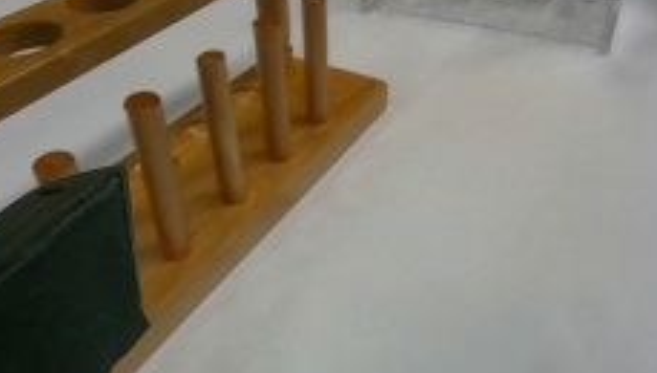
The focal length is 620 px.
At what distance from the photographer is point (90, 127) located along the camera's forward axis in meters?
0.305

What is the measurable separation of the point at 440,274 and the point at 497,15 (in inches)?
7.95

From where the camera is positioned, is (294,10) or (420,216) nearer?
(420,216)

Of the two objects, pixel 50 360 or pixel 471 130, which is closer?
pixel 50 360

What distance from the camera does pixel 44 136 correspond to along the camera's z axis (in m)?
0.301

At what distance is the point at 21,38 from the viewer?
19.4cm

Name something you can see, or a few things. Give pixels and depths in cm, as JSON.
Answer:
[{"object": "wooden rack", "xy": [208, 110], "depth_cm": 20.7}]

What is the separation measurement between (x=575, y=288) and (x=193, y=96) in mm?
206

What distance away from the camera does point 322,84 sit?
0.258 m

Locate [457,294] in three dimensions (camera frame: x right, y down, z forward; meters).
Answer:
(0.045, 0.037, 0.213)

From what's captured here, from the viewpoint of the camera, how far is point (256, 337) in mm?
205

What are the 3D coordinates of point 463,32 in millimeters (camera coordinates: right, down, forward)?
(82, -93, 368)

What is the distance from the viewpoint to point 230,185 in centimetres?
22.5

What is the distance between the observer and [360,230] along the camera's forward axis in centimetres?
24.1

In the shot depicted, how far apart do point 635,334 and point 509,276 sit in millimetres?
45

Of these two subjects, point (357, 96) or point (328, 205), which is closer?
point (328, 205)

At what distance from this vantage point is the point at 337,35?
0.372 meters

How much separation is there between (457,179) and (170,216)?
0.398 ft
